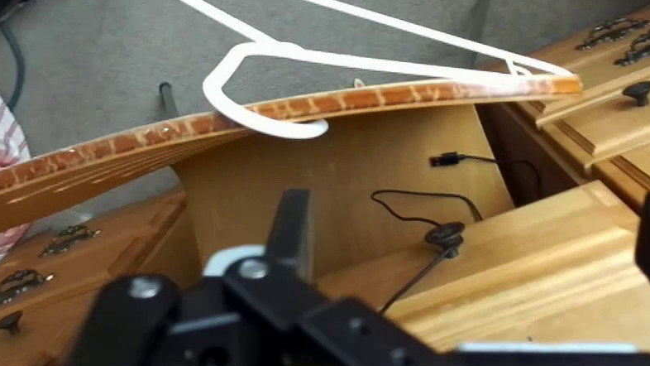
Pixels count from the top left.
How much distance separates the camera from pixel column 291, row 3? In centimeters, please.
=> About 103 cm from the camera.
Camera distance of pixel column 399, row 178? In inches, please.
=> Roughly 28 in from the viewpoint.
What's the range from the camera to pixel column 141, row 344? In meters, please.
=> Estimated at 0.10 m.
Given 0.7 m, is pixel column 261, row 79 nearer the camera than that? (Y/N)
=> N
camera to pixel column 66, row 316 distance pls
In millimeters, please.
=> 690 mm, roughly.
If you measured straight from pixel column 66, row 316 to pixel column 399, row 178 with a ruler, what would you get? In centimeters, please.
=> My estimate is 40 cm.
